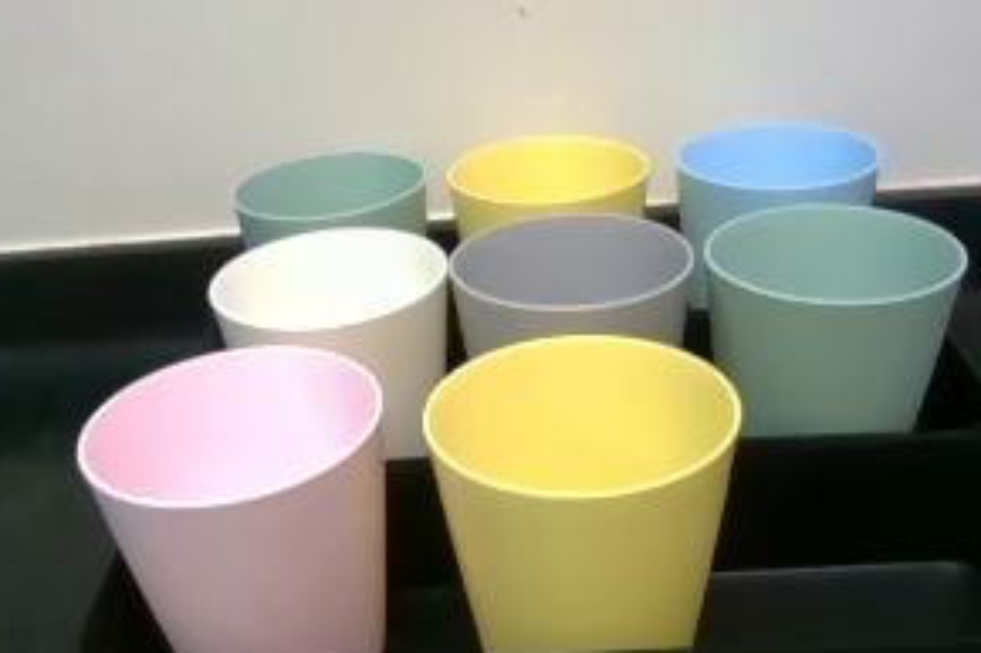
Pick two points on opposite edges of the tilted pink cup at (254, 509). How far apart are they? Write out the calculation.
Physical size ≈ 6.8 cm
Endpoints: (105, 516), (382, 504)
Size in the image = √((382 - 105)² + (516 - 504)²) = 277 px
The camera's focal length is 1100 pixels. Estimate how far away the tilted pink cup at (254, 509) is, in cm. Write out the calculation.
Distance from the camera = focal length × physical size / size in the image = 1100 × 6.8 / 277 = 27.0 cm
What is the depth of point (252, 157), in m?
0.516
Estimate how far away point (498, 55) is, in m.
0.492
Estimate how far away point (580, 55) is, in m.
0.492
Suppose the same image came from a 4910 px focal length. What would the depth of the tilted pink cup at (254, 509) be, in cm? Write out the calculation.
Distance from the camera = focal length × physical size / size in the image = 4910 × 6.8 / 277 = 120.5 cm
